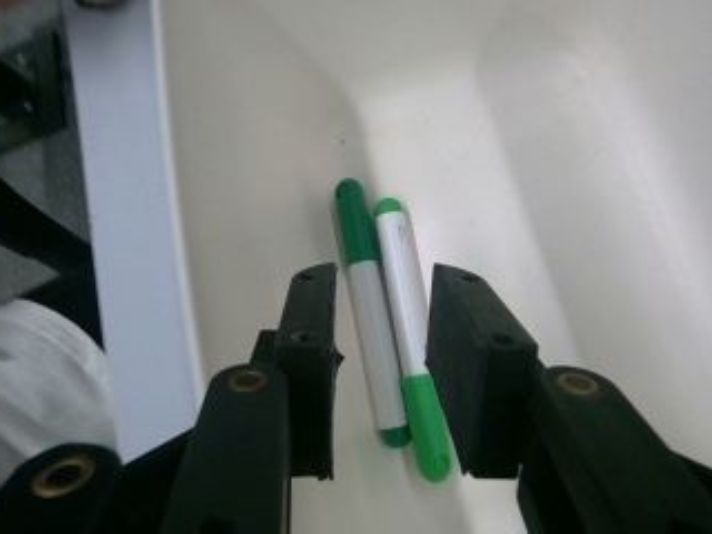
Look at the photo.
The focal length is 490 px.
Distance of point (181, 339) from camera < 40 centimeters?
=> yes
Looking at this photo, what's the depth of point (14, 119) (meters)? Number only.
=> 1.223
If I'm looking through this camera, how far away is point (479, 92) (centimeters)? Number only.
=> 25.9
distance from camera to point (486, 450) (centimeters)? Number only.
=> 7.7
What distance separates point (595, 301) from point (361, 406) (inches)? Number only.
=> 4.7
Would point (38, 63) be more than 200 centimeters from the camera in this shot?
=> no
